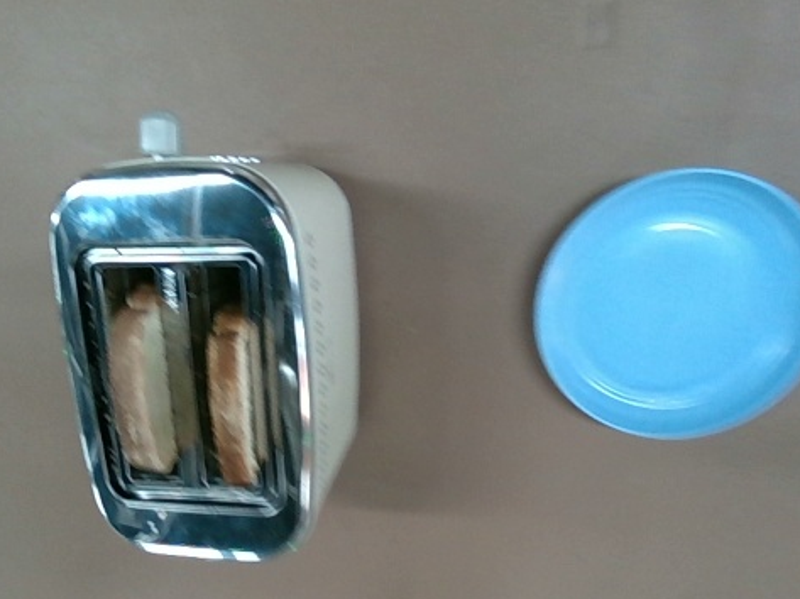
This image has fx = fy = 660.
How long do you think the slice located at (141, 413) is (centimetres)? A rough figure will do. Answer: 10 centimetres
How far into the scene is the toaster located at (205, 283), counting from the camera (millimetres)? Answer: 382 millimetres
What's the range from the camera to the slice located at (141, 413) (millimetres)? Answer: 358 millimetres
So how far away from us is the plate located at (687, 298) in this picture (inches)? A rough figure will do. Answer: 19 inches
